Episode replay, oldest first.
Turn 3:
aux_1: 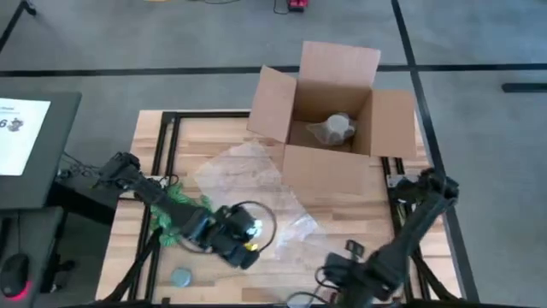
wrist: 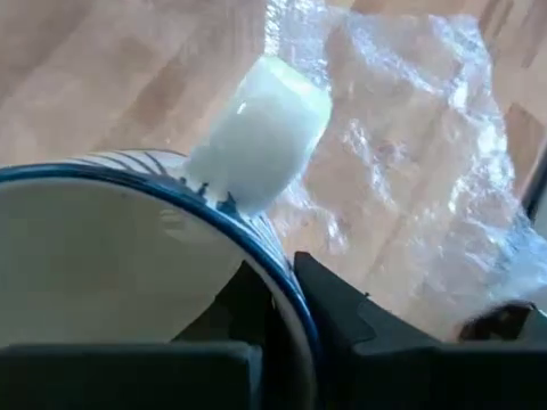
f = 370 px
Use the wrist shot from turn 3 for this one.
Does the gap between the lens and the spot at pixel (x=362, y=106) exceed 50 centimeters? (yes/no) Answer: No
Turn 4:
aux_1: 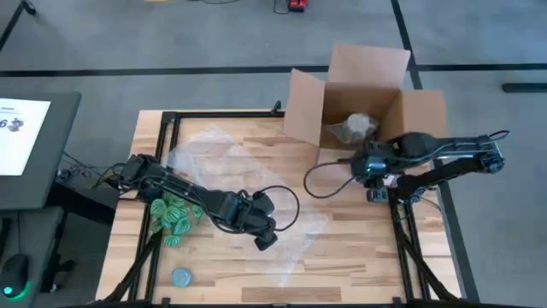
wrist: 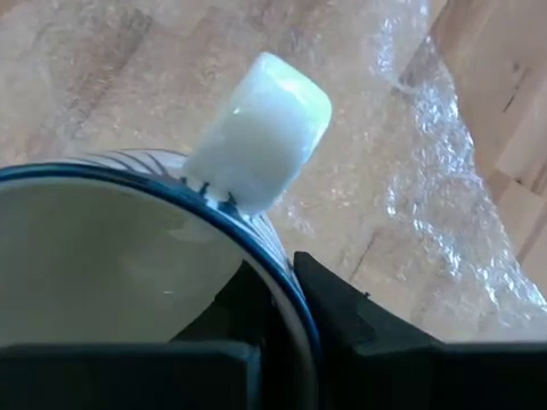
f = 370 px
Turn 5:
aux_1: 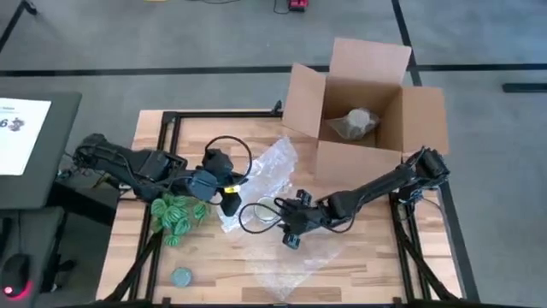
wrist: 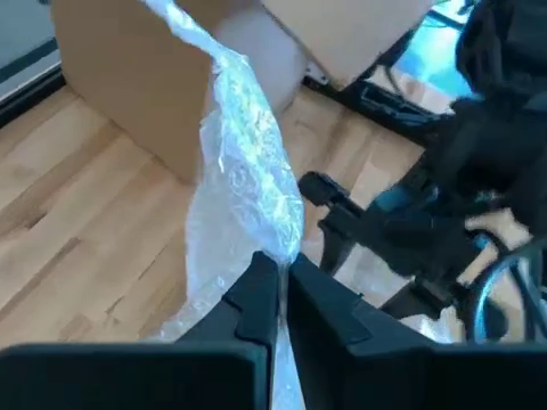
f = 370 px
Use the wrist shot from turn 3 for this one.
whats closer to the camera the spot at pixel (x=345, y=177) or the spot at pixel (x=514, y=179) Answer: Of the spot at pixel (x=345, y=177) and the spot at pixel (x=514, y=179), the camera is closer to the spot at pixel (x=345, y=177).
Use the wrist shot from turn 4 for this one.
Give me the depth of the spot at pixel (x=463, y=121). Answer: From where the picture was taken, the spot at pixel (x=463, y=121) is about 26.0 centimeters away.
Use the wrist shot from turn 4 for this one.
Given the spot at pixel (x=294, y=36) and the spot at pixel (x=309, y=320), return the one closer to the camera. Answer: Of the spot at pixel (x=294, y=36) and the spot at pixel (x=309, y=320), the shallower in depth is the spot at pixel (x=309, y=320).
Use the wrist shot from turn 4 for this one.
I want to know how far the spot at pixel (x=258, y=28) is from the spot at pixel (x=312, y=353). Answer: A straight line from the spot at pixel (x=258, y=28) to the spot at pixel (x=312, y=353) would be 22.9 centimeters long.
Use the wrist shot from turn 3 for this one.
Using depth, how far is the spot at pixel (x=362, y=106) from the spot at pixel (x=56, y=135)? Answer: The distance of the spot at pixel (x=362, y=106) from the spot at pixel (x=56, y=135) is about 24.2 centimeters.
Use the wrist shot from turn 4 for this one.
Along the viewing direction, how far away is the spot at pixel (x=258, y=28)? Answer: The range from the camera to the spot at pixel (x=258, y=28) is 24.7 centimeters.
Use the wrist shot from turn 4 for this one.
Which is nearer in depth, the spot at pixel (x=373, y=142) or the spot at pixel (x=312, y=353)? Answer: In the comparison between the spot at pixel (x=373, y=142) and the spot at pixel (x=312, y=353), the closer to the camera is the spot at pixel (x=312, y=353).
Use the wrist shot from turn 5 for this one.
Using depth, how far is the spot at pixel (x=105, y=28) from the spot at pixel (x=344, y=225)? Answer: The estimated distance from the spot at pixel (x=344, y=225) to the spot at pixel (x=105, y=28) is 34.3 centimeters.
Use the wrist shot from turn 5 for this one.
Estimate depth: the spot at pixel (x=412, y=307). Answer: The spot at pixel (x=412, y=307) sits 27.5 centimeters from the camera.
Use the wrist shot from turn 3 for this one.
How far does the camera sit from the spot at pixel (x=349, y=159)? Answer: The camera sees the spot at pixel (x=349, y=159) at a depth of 30.9 centimeters.
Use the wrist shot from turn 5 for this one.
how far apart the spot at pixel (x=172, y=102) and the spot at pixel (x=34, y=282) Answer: The straight-line distance between the spot at pixel (x=172, y=102) and the spot at pixel (x=34, y=282) is 24.5 centimeters.
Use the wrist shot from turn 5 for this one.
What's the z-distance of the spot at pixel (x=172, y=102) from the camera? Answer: The spot at pixel (x=172, y=102) lies at roughly 41.1 centimeters from the camera.
